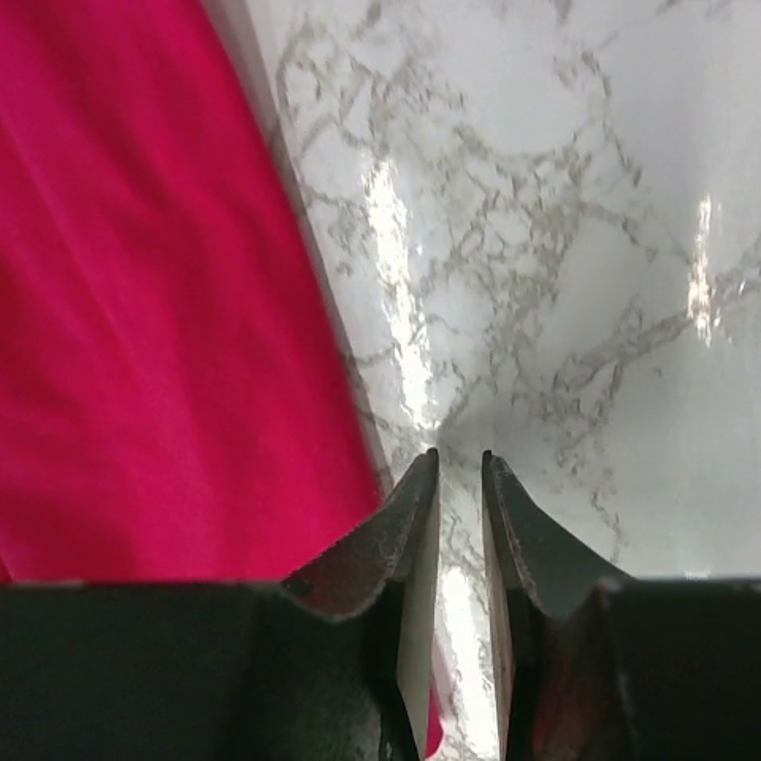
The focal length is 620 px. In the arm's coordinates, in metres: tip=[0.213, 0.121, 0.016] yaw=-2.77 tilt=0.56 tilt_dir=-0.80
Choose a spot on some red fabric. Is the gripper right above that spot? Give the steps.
Red fabric: at (162, 427)
Where the gripper would land: (466, 456)
Offset right in the image ≈ -0.082 m
Offset up in the image ≈ 0.003 m
Image right, in the arm's axes = (cos(yaw), sin(yaw)) = (cos(-2.77), sin(-2.77)) = (-0.932, -0.363)
Image up, in the arm's axes = (-sin(yaw), cos(yaw)) = (0.363, -0.932)
Move = offset right × image right + offset up × image up = -0.082 × (-0.932, -0.363) + 0.003 × (0.363, -0.932) = (0.078, 0.027) m
New position = tip + move = (0.213, 0.121) + (0.078, 0.027) = (0.291, 0.148) m
Distance to move = √(0.078² + 0.027²) = 0.083 m
Lined up (within 0.02 m)? 0.083 ≥ 0.02, so no
